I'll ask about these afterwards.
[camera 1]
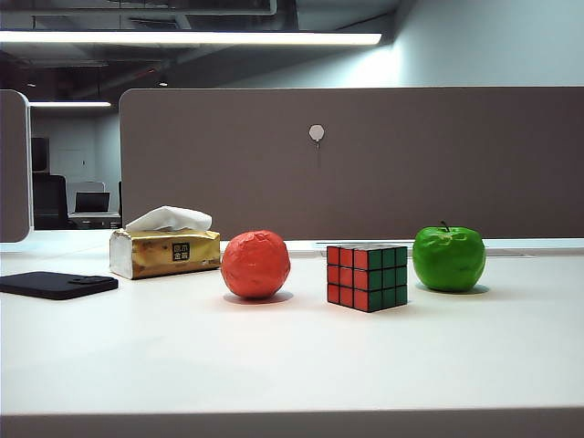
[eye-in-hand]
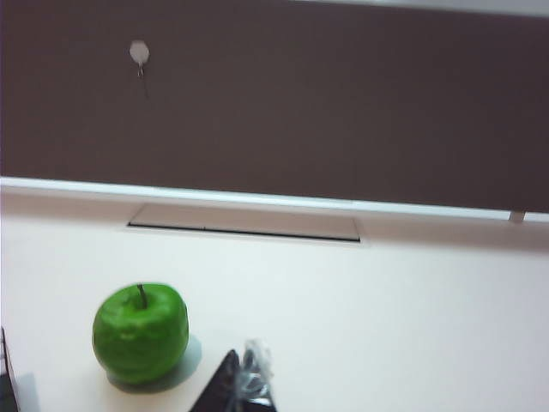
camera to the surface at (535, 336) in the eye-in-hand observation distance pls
The surface at (535, 336) in the eye-in-hand observation sits about 429 mm away.
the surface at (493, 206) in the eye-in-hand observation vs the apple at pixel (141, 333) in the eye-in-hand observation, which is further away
the surface at (493, 206) in the eye-in-hand observation
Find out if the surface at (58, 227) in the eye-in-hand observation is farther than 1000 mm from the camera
no
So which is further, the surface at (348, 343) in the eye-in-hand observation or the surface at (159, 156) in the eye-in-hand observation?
That's the surface at (159, 156) in the eye-in-hand observation.
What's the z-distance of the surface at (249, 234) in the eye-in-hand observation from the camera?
612 mm from the camera.
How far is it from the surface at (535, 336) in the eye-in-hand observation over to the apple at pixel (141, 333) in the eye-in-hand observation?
Best guess: 410 mm.
